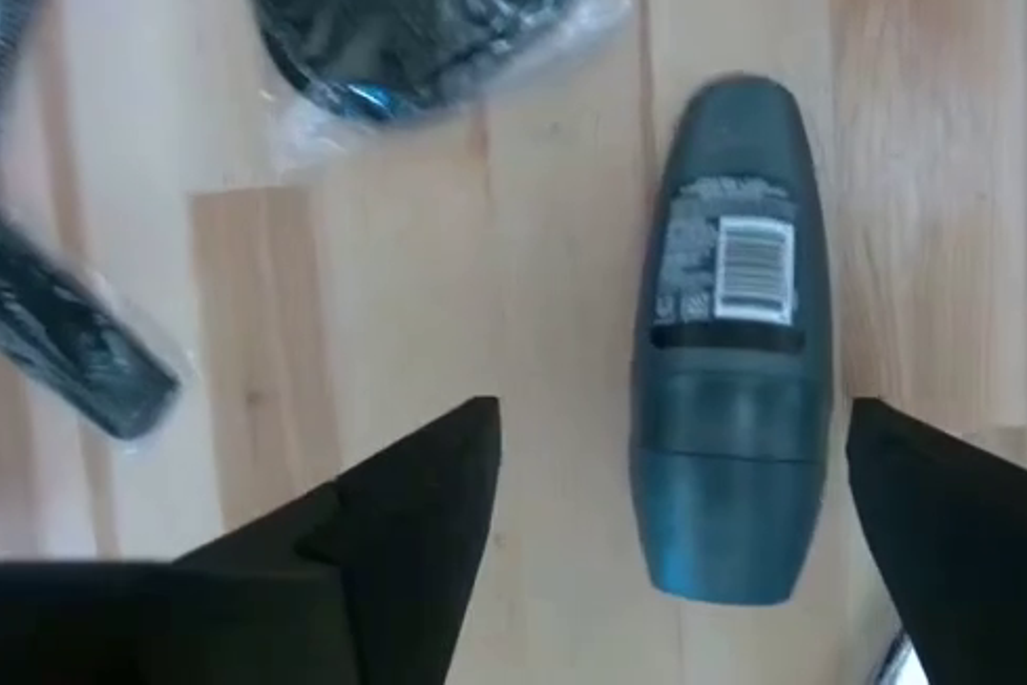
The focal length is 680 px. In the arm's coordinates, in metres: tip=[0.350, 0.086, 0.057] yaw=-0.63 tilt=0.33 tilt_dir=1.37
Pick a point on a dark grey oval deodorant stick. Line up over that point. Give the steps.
Dark grey oval deodorant stick: pixel (731, 362)
Going straight down, the gripper lands at: (681, 390)
Offset right in the image ~ 0.010 m
Offset up in the image ~ 0.006 m
Image right, in the arm's axes = (cos(yaw), sin(yaw)) = (cos(-0.63), sin(-0.63)) = (0.808, -0.589)
Image up, in the arm's axes = (-sin(yaw), cos(yaw)) = (0.589, 0.808)
Move = offset right * image right + offset up * image up = 0.010 * (0.808, -0.589) + 0.006 * (0.589, 0.808) = (0.012, -0.001) m
Target = tip + move = (0.350, 0.086) + (0.012, -0.001) = (0.362, 0.085) m
Distance to move = sqrt(0.012**2 + (-0.001)**2) = 0.012 m
Lined up before the move (within 0.02 m)? 0.012 < 0.02, so yes
